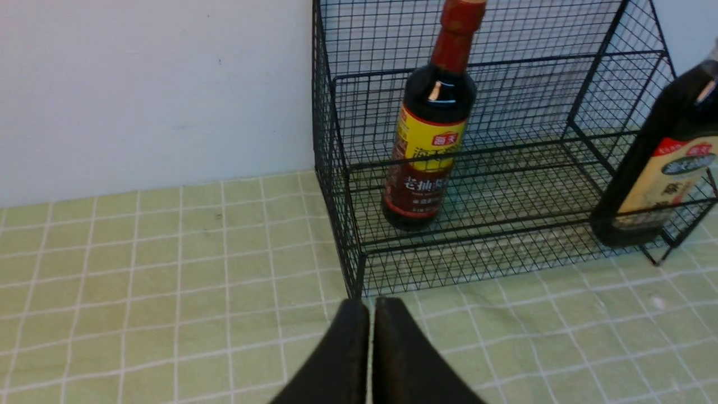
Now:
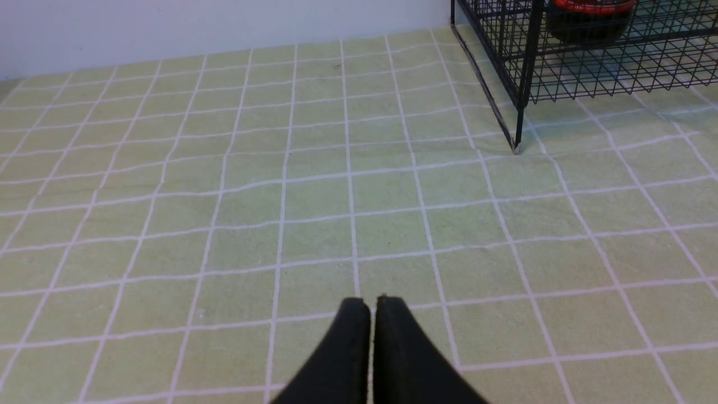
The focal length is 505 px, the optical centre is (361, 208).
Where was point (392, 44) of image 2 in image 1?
[266, 189]
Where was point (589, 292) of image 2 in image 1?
out of view
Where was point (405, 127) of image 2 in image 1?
[274, 293]
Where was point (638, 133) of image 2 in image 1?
[441, 302]
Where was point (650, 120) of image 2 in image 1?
[450, 288]
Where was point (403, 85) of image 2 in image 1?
[274, 242]
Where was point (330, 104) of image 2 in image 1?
[212, 263]
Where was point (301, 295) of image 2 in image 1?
out of view
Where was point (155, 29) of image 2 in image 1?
[45, 179]
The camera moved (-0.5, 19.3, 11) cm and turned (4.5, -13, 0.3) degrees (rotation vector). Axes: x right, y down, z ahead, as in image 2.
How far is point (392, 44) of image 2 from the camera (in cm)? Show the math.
Same point in image 1: (266, 189)
Lens distortion: small
Without the rotation = (266, 189) rotated by (-4.5, 13, -0.3) degrees = (382, 229)
Disparity in y = 229 - 44 = 185 px
Pixels from centre = 229 - 208 = 21 px
Depth = (focal length × move down - pixels from centre × move ahead) / disparity = (505 × 19.3 - 21 × 11) / 185 = (9746.5 - 231) / 185 = 9515.5 / 185 = 51.4 cm
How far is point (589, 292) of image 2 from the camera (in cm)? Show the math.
Same point in image 1: out of view, so can't triangulate
Depth ≈ 27.8 cm
